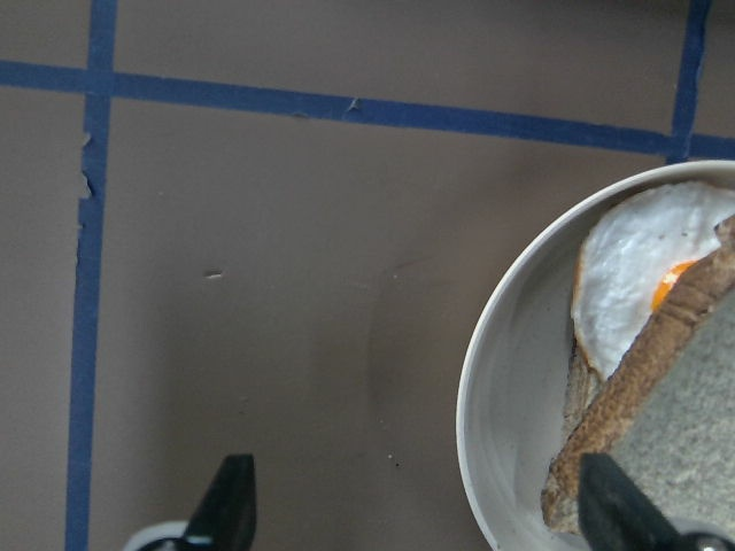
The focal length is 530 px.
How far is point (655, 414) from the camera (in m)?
0.18
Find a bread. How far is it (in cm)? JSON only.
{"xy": [662, 416], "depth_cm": 18.5}
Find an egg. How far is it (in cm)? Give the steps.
Position in the image: (651, 235)
Edge pixels: (574, 334), (701, 182)
Span in the image = sqrt((701 - 574)^2 + (334 - 182)^2) = 198 px
Physical span ≈ 7.4 cm
Depth = focal length * physical span / span in the image = 530 * 7.4 / 198 = 19.8 cm
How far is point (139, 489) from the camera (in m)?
0.23
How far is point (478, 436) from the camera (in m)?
0.22
